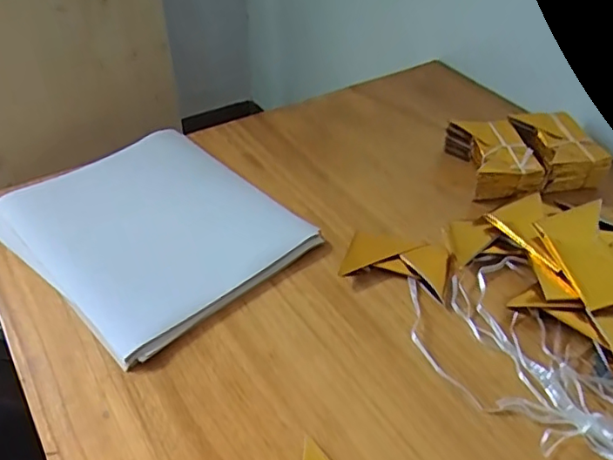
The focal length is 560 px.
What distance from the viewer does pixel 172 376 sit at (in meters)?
0.44

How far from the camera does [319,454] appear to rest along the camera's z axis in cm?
39.5

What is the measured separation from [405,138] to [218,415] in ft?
1.36

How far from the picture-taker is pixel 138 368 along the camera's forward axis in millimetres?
440

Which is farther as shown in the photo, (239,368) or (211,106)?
(211,106)

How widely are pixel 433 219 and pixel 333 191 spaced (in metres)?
0.11

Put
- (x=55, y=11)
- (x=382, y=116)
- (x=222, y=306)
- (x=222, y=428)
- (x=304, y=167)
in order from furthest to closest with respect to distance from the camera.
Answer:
(x=55, y=11), (x=382, y=116), (x=304, y=167), (x=222, y=306), (x=222, y=428)

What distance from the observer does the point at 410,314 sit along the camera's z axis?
19.29 inches

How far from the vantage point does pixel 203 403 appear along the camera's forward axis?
1.382 feet

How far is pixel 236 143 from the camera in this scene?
26.44 inches

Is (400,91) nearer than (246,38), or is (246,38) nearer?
(400,91)

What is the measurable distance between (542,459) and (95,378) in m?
0.33

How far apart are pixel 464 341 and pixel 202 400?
0.724 feet

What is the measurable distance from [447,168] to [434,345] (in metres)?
0.26

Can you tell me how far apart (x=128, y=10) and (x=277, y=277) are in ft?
2.64

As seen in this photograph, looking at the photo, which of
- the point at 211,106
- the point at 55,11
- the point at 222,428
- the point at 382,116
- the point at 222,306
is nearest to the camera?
the point at 222,428

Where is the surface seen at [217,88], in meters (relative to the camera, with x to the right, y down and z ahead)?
(-0.196, -0.311, 1.241)

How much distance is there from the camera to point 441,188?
0.64m

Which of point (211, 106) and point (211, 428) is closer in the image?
point (211, 428)

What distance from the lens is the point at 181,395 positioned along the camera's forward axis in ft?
1.39

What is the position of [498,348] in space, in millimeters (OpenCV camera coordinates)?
(161, 99, 472)

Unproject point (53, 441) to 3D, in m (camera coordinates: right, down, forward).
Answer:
(-0.178, 0.149, 0.398)

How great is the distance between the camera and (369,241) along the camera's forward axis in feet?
1.78
